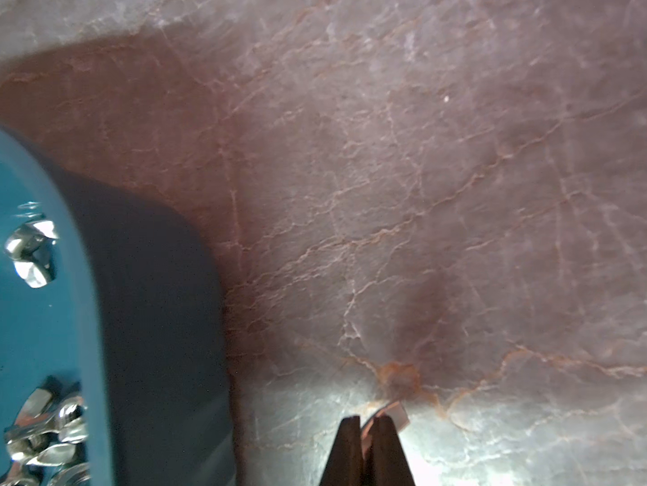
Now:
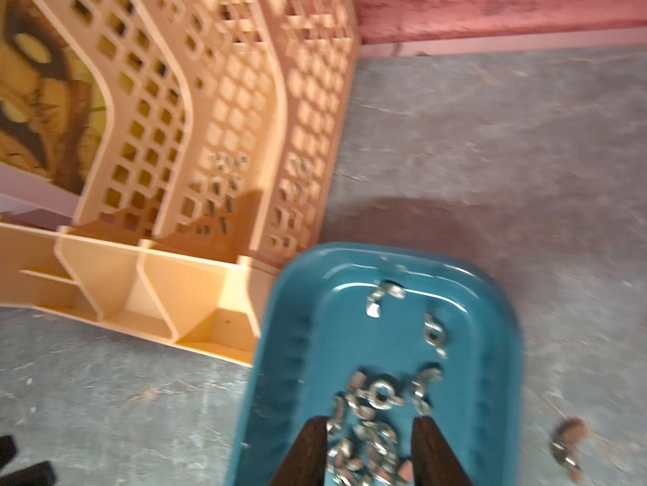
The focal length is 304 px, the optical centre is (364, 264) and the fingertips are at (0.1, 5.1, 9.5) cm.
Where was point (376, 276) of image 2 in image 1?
[12, 216]
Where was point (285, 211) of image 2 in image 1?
out of view
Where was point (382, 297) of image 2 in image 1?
[30, 245]
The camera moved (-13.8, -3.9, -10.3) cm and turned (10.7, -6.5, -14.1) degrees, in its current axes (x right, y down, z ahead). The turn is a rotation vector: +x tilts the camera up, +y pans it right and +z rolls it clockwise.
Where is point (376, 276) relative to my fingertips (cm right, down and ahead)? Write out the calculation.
Same point in image 1: (12, 216)
Lens distortion: small
With the camera's turn undone = (12, 216) rotated by (-10.7, 6.5, 14.1) degrees = (105, 206)
Parallax in x = 105 - 376 = -271 px
Pixels from centre = 105 - 364 = -259 px
Depth = (focal length · move right - pixels from centre · move ahead) / parallax = (304 · (-13.8) - (-259) · (-10.3)) / (-271) = (-4195.2 - 2667.7) / (-271) = -6862.9 / (-271) = 25.3 cm
Right of the camera = (x - centre x) · depth / focal length = (376 - 364) · 25.3 / 304 = 1.0 cm
Down from the camera = (y - centre y) · depth / focal length = (276 - 264) · 25.3 / 304 = 1.0 cm
From the fingertips = (right, down, depth) - fingertips = (1.0, 1.0, 25.3) - (0.1, 5.1, 9.5) = (0.9, -4.1, 15.8) cm
If I closed now, would that point be between the fingertips? no
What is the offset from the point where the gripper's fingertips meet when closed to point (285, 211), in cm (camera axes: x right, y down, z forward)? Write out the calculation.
Same point in image 1: out of view, so can't triangulate
Depth ≈ 22.6 cm
Right of the camera ≈ -5.9 cm
Down from the camera ≈ -3.6 cm
From the fingertips = (right, down, depth) - fingertips = (-5.9, -3.6, 22.6) - (0.1, 5.1, 9.5) = (-6.0, -8.7, 13.1) cm
If I closed now, would that point be between the fingertips? no
